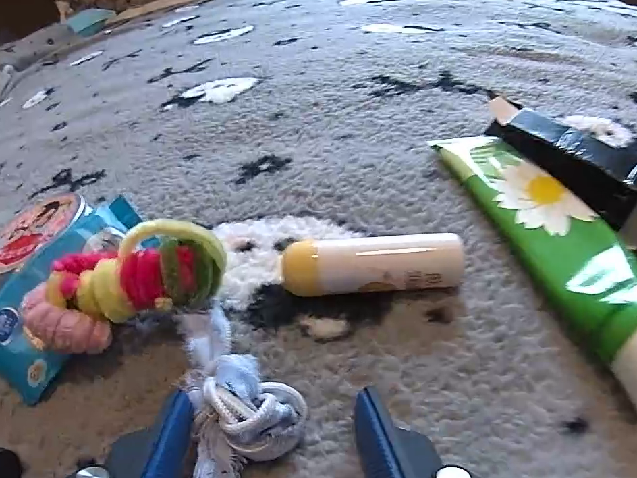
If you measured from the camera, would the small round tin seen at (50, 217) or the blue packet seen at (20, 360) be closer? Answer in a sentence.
Between the blue packet seen at (20, 360) and the small round tin seen at (50, 217), the nearer to the camera turns out to be the blue packet.

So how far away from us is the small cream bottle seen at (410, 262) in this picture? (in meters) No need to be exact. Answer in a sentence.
The small cream bottle seen at (410, 262) appears at a camera distance of 0.14 m.

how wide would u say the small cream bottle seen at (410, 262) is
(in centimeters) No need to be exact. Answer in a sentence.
The small cream bottle seen at (410, 262) is roughly 2 cm across.

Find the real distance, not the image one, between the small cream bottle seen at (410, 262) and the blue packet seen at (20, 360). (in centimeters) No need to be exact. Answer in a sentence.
The real-world distance between the small cream bottle seen at (410, 262) and the blue packet seen at (20, 360) is approximately 15 cm.

